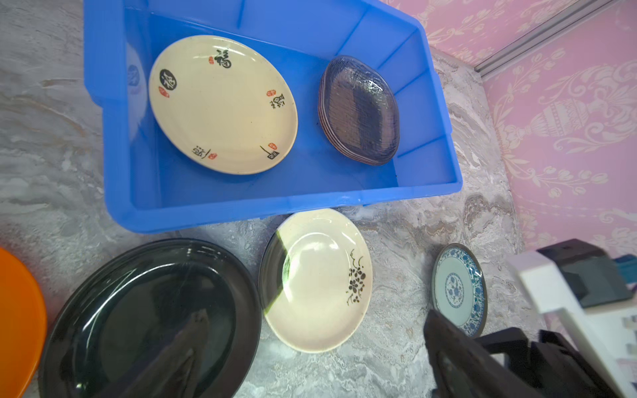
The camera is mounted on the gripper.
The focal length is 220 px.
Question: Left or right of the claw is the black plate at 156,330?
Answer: left

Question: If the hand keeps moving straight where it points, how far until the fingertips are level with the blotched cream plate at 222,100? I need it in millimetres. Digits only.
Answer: 209

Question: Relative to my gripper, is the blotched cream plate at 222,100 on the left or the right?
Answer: left

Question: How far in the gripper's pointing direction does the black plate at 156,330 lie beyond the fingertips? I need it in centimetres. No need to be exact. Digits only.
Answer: 6

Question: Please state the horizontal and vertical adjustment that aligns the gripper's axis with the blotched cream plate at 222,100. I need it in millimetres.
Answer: 106 to the left; 64 up

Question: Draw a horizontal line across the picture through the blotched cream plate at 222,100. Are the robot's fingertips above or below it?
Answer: below

